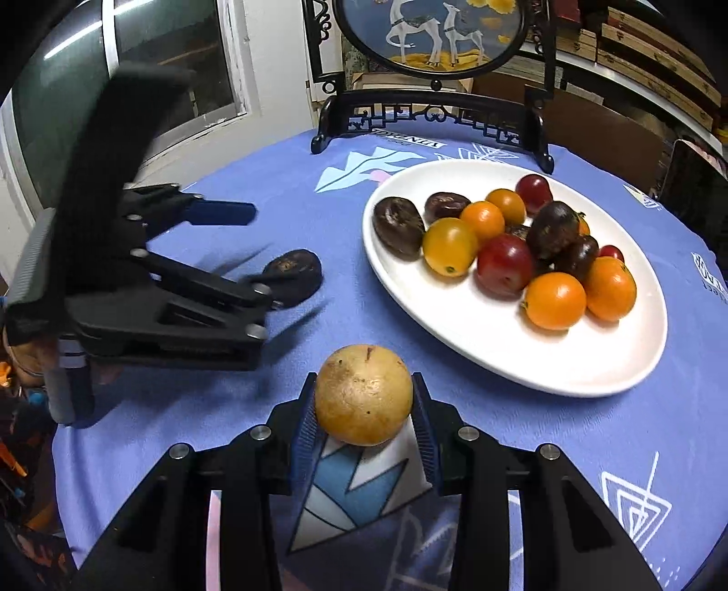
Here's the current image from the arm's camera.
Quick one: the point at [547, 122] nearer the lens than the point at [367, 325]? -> No
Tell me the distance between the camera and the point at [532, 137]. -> ~0.345 metres
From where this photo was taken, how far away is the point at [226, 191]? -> ~0.326 metres
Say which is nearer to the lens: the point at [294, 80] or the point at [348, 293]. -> The point at [348, 293]
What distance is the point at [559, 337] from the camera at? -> ~0.145 metres
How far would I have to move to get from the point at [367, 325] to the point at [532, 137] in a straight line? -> ~0.447 metres
